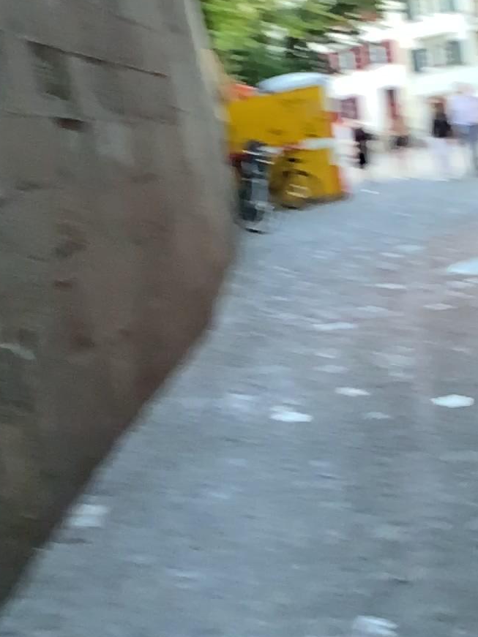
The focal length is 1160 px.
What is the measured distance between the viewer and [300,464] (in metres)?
4.08

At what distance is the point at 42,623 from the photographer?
3023mm

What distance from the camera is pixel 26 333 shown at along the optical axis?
3419 mm

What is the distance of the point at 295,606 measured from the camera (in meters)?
3.01

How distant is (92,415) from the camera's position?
160 inches

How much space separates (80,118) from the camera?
4255mm

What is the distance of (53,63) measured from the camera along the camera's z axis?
13.1ft

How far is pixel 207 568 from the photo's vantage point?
10.8 feet
